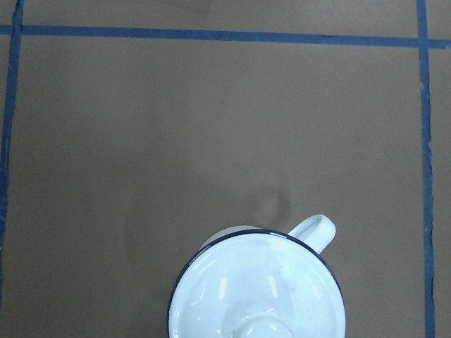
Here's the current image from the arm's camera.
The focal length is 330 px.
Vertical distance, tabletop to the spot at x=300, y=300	112 mm
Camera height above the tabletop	308 mm
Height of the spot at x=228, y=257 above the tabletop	108 mm
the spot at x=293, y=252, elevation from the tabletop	109 mm
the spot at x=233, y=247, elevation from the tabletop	107 mm
